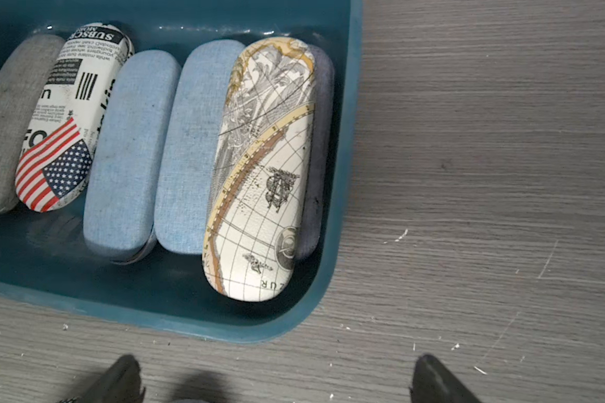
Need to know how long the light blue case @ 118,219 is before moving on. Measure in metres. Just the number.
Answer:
0.156
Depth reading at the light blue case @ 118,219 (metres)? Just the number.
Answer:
0.249
